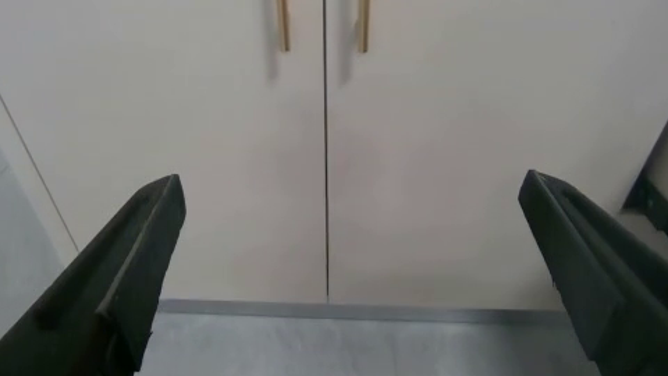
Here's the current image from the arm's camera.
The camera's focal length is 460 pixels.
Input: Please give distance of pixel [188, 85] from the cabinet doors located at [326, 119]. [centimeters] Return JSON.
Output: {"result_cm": 15.5}
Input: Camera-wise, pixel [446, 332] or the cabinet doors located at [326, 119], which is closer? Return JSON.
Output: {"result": "cabinet doors located at [326, 119]"}
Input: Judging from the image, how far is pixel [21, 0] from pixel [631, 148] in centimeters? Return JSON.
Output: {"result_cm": 66.9}
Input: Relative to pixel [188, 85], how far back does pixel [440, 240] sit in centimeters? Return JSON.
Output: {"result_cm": 14.3}
